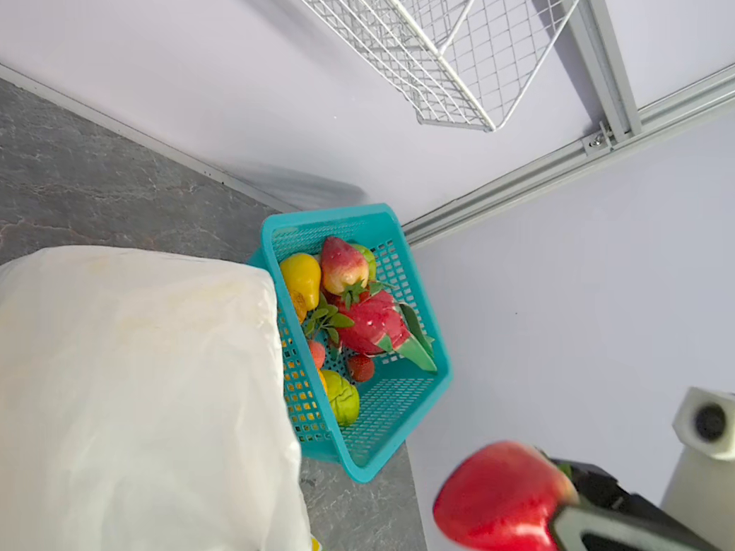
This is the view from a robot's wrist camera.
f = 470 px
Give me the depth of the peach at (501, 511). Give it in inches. 10.1
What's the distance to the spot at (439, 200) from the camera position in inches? 34.5
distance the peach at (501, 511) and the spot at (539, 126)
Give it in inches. 24.0
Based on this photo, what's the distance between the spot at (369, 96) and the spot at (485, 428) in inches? 20.2
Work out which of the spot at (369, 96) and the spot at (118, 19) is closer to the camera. spot at (118, 19)
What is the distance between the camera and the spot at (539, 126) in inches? 29.9
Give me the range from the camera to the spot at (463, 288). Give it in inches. 34.6
